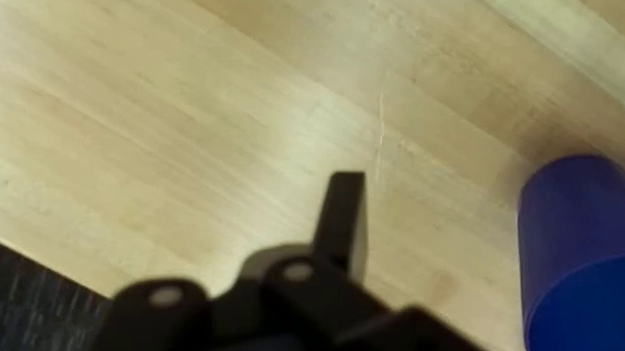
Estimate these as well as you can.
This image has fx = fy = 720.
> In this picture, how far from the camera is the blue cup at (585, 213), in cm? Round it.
30 centimetres.
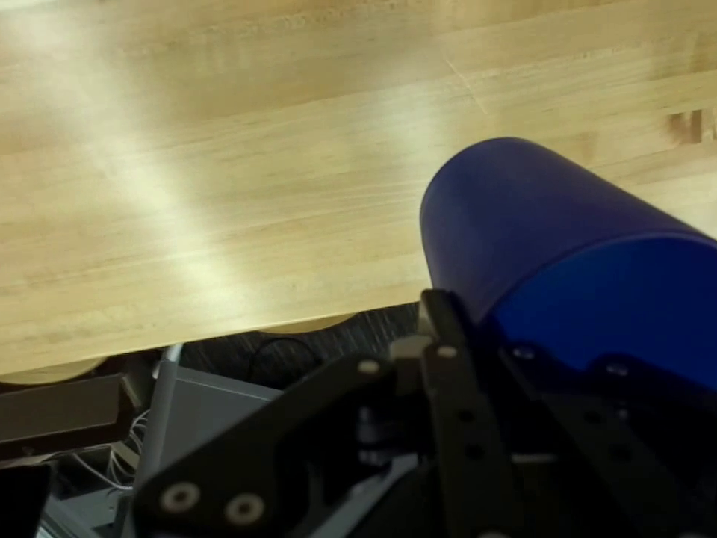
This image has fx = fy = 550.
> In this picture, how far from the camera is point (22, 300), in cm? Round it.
41 centimetres.
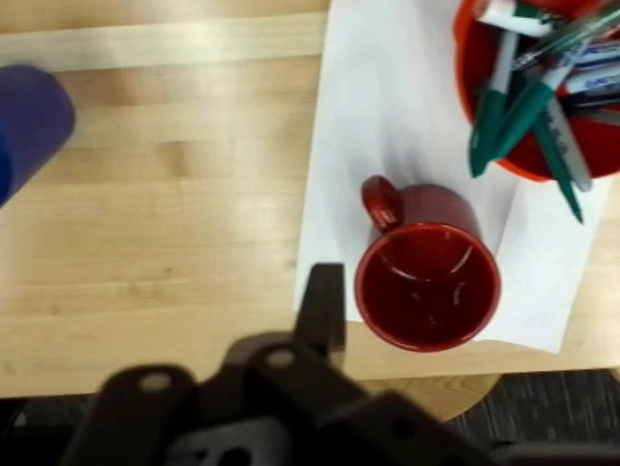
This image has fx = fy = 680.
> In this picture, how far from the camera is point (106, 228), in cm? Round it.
53 centimetres.
